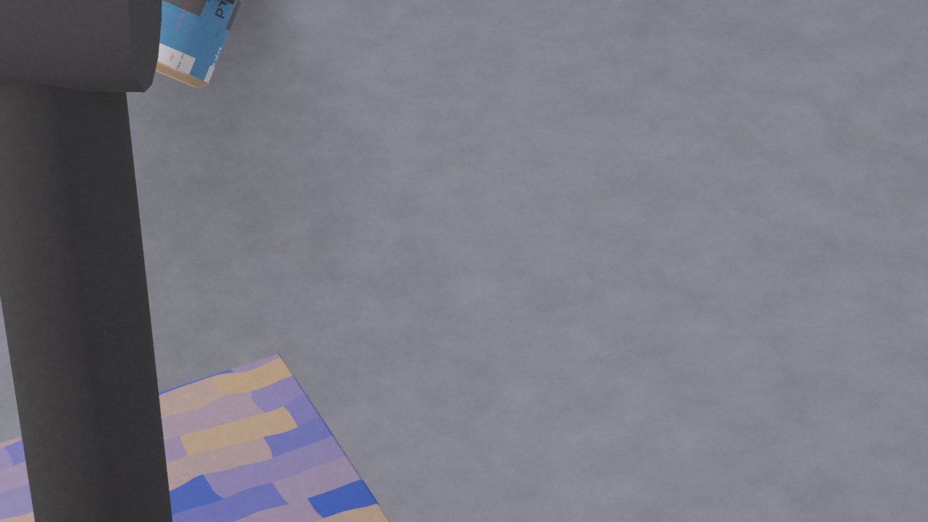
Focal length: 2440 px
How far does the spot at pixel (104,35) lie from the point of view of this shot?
1.00 m
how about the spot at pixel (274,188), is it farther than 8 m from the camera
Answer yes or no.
no
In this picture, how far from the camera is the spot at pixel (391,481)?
2.74 m
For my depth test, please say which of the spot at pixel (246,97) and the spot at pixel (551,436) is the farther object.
the spot at pixel (246,97)
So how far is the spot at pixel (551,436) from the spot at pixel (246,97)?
0.79 m
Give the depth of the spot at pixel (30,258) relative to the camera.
1.08 m
